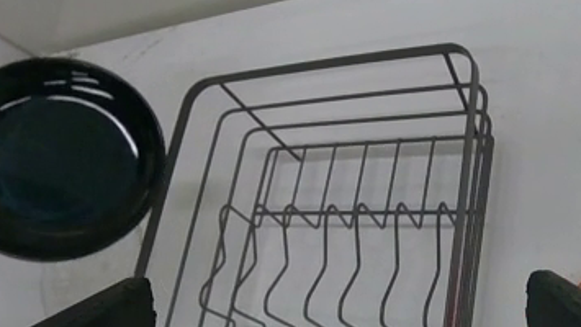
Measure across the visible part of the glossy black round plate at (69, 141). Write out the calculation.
True size ≈ 14.5 cm
Edges: (40, 57), (62, 259)
Size in the image = √((62 - 40)² + (259 - 57)²) = 203 px
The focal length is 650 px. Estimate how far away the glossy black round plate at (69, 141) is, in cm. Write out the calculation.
Distance = focal length · true size / size in the image = 650 · 14.5 / 203 = 46.4 cm
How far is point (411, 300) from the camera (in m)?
0.48
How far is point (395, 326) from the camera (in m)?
0.48
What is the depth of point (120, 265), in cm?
65.5
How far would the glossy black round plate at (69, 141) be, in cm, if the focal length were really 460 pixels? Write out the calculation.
Distance = focal length · true size / size in the image = 460 · 14.5 / 203 = 32.9 cm
